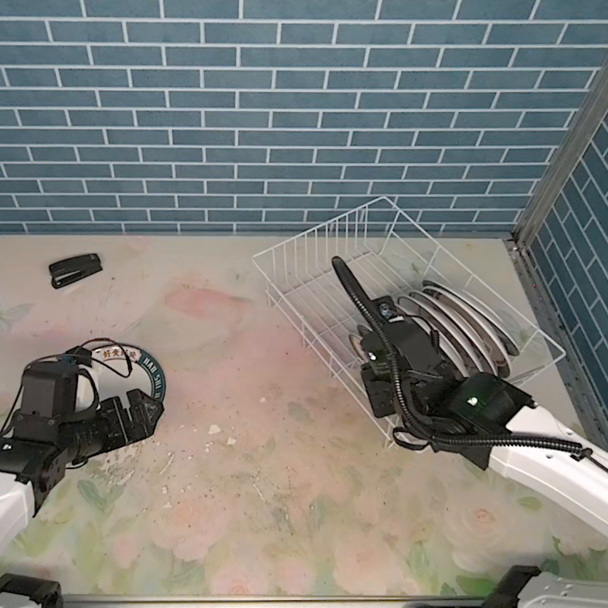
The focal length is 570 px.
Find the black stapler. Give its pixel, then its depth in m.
(62, 272), 1.130 m
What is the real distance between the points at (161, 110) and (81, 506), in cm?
68.6
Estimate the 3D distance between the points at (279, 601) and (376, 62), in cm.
85.4
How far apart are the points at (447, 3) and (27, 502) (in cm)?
91.2
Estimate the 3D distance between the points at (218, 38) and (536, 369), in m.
0.75
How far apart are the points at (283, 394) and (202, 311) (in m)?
0.24
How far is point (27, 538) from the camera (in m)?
0.84
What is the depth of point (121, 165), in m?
1.14
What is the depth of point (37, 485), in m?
0.59
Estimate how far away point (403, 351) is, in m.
0.58
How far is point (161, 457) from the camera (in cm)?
92.0
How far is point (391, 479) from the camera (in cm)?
89.6
